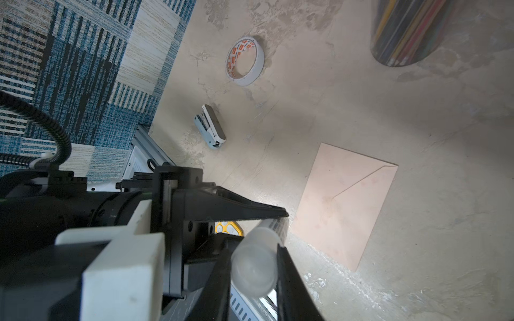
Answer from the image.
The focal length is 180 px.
Operator: A vertical partition drawn in the image halfway between the envelope at pixel (350, 179) and the small stapler at pixel (206, 121) splits the picture in two. Which part holds the small stapler at pixel (206, 121): left or right?
Robot: left
Operator: Interpolating halfway from the tape roll at pixel (245, 42) toward the envelope at pixel (350, 179), is the new point to the left or right of where you started?
Robot: right
Operator: If the small stapler at pixel (206, 121) and the envelope at pixel (350, 179) swapped places, would the small stapler at pixel (206, 121) look smaller to the camera afterward?
Robot: no
